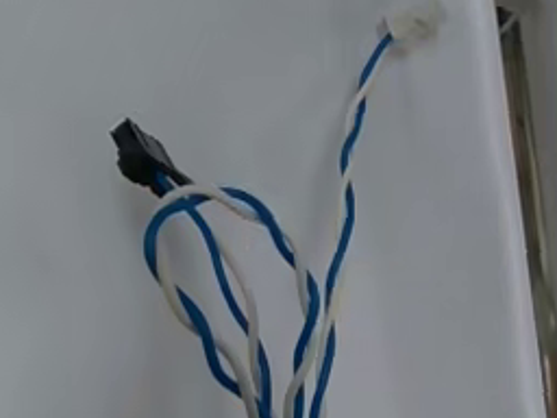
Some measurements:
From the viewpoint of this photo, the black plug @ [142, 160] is 13 cm away.
